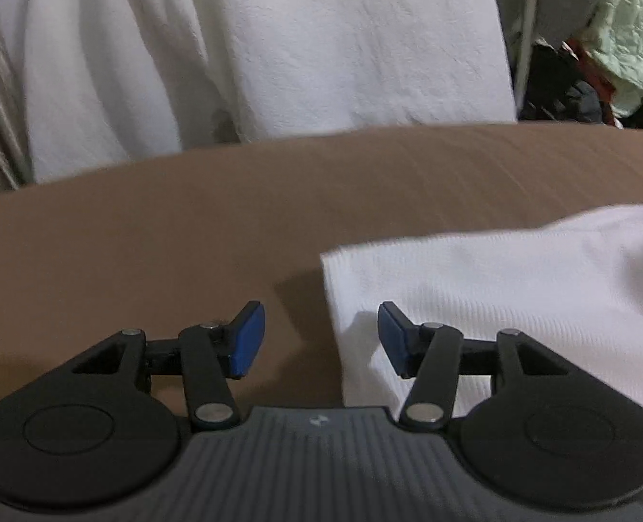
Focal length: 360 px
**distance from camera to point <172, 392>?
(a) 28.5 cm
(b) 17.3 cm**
(b)

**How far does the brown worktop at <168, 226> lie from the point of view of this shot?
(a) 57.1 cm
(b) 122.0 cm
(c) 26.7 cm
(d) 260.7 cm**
(c)

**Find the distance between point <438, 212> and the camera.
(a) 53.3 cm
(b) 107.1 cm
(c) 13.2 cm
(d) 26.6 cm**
(d)

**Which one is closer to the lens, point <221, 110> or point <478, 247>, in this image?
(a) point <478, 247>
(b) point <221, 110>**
(a)

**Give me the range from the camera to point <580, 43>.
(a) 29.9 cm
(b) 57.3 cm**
(b)

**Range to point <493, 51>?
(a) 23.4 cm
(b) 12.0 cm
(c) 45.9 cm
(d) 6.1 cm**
(c)

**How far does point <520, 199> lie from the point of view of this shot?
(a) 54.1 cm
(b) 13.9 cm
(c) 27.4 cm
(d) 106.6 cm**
(c)

